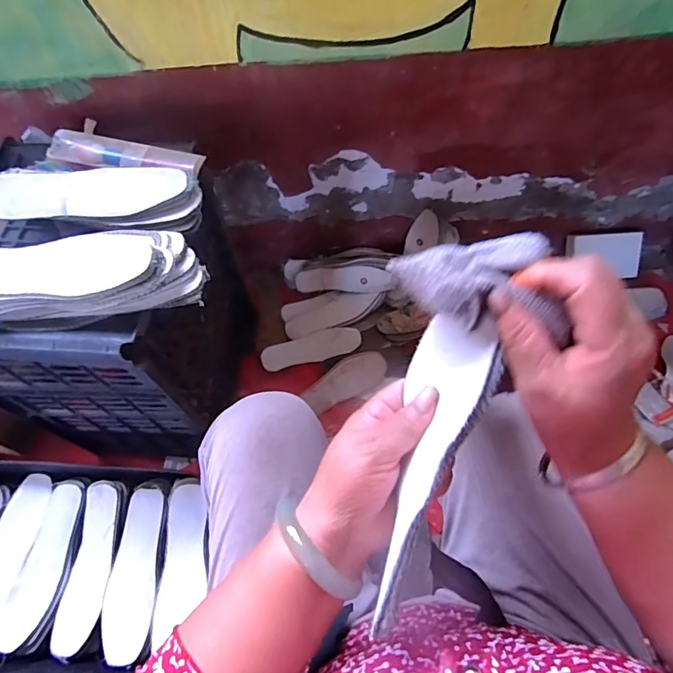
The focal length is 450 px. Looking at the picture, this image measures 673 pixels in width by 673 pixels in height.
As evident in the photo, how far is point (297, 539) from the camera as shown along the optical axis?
0.284 metres

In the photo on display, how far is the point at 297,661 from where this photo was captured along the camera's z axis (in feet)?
0.926

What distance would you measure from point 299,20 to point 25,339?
20.93 inches

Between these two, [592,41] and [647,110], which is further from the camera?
[647,110]

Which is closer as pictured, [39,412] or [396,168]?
[39,412]

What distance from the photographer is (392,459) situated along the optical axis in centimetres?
28.3

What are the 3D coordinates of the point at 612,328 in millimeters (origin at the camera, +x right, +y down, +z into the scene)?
(131, -4, 215)

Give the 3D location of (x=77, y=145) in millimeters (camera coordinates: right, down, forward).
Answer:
(-338, -249, 590)

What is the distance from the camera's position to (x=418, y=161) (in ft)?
2.757

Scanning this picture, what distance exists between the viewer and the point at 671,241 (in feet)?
3.459

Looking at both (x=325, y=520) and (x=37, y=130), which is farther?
(x=37, y=130)

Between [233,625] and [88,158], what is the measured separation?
57.4cm

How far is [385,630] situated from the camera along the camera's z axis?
246 millimetres

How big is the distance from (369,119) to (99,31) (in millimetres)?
403

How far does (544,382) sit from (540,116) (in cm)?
72.1

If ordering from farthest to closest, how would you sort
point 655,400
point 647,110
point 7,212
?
point 655,400 → point 647,110 → point 7,212

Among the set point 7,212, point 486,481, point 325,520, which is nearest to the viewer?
point 325,520

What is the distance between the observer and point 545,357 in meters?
0.234

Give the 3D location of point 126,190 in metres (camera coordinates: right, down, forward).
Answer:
(-0.246, -0.171, 0.532)

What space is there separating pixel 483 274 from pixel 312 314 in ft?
2.515

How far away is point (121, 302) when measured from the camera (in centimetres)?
47.1

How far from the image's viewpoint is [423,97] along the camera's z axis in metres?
0.725

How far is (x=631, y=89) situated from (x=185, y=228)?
29.34 inches
